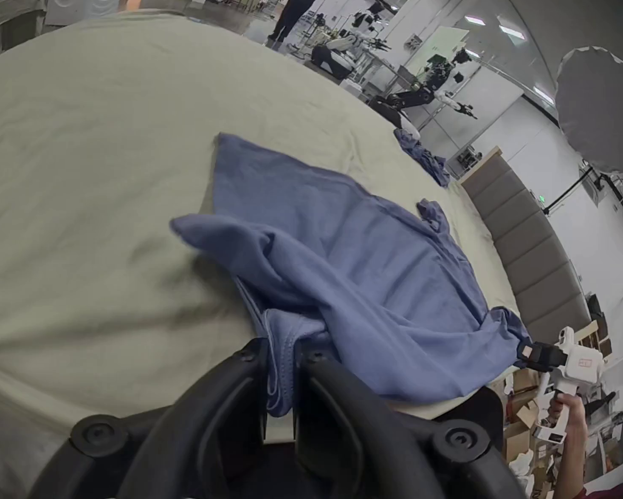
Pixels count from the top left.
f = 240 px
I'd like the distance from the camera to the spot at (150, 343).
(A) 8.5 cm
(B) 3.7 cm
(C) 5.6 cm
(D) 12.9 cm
(D) 12.9 cm
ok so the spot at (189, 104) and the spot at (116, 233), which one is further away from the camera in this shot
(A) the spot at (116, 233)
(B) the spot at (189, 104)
(B) the spot at (189, 104)
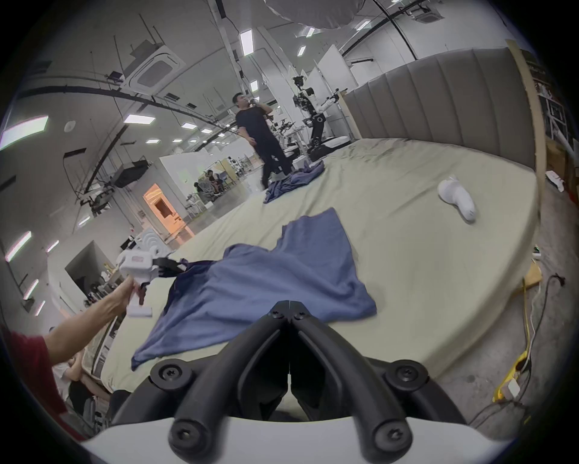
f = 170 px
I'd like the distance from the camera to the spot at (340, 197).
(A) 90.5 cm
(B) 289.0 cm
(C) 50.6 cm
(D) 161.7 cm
(C) 50.6 cm
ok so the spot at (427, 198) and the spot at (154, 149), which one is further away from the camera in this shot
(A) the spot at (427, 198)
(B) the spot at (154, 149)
(B) the spot at (154, 149)
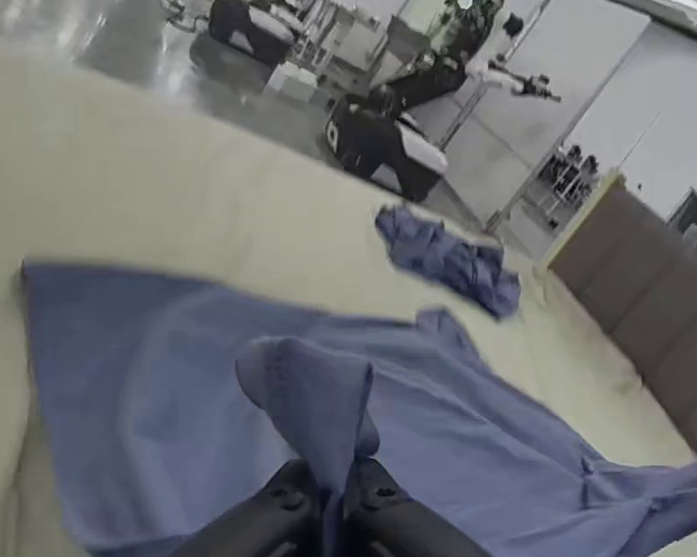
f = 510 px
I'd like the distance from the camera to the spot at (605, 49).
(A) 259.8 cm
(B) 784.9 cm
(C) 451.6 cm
(A) 259.8 cm
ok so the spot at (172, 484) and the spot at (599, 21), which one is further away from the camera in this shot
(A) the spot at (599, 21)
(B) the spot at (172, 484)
(A) the spot at (599, 21)
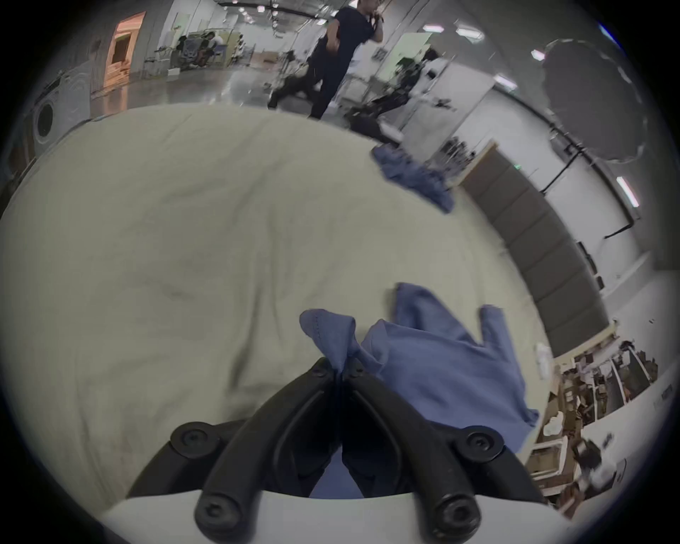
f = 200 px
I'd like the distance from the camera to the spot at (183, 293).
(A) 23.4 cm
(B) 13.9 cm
(B) 13.9 cm
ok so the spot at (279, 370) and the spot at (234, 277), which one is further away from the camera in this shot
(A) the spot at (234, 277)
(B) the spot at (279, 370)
(A) the spot at (234, 277)
